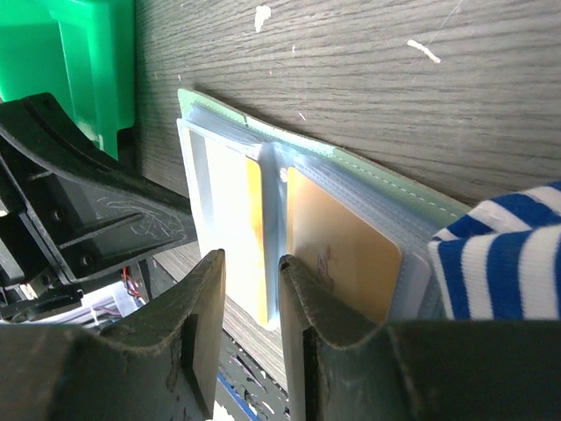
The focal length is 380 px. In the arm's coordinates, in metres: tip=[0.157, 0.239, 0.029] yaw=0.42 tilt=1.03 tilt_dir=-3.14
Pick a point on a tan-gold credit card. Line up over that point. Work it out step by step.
Tan-gold credit card: at (351, 256)
Where the gripper would land: (268, 254)
Gap right in the image ≈ 0.040 m
Gap up in the image ≈ 0.021 m
Image right, in the arm's axes = (cos(yaw), sin(yaw)) = (cos(0.42), sin(0.42)) = (0.913, 0.408)
Image up, in the arm's axes = (-sin(yaw), cos(yaw)) = (-0.408, 0.913)
Move = gap right * image right + gap up * image up = 0.040 * (0.913, 0.408) + 0.021 * (-0.408, 0.913) = (0.028, 0.035) m
New position = tip + move = (0.157, 0.239) + (0.028, 0.035) = (0.185, 0.274) m
Distance to move = sqrt(0.028^2 + 0.035^2) = 0.045 m
Already lined up (within 0.02 m)? 0.045 >= 0.02, so no
